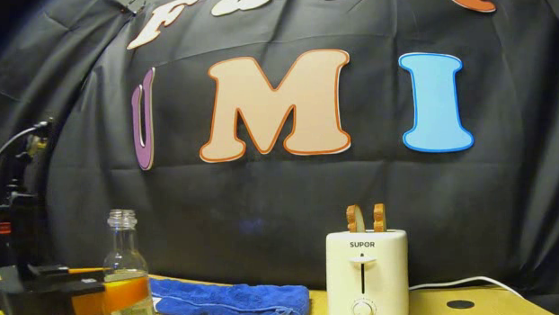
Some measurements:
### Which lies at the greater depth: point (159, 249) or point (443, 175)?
point (159, 249)

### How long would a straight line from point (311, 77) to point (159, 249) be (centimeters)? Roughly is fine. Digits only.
68

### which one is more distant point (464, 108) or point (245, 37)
point (245, 37)

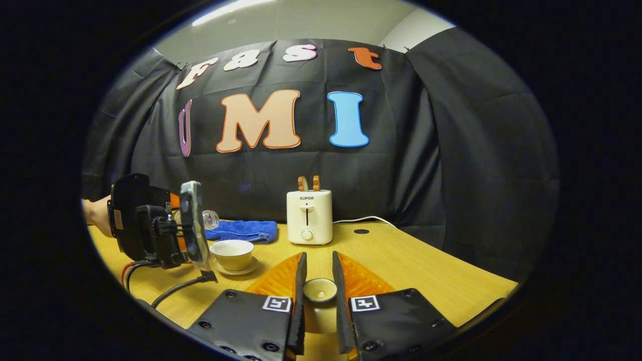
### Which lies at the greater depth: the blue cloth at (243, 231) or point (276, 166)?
point (276, 166)

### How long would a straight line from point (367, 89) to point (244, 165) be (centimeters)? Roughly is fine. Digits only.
72

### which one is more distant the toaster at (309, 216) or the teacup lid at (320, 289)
toaster

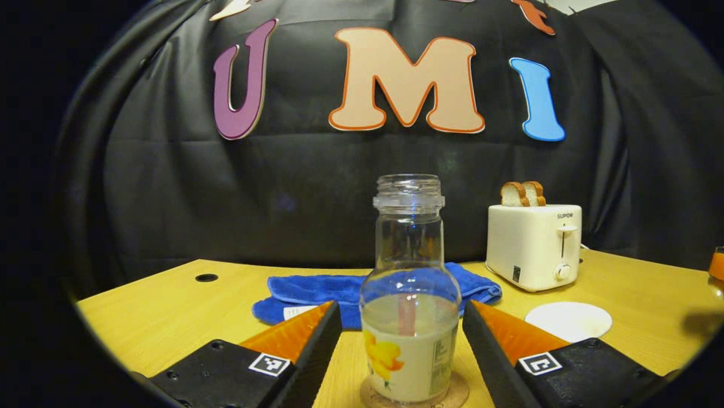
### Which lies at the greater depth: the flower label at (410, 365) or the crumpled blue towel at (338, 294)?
crumpled blue towel

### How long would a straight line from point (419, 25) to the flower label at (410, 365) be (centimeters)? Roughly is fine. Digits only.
72

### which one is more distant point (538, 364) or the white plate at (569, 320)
white plate at (569, 320)

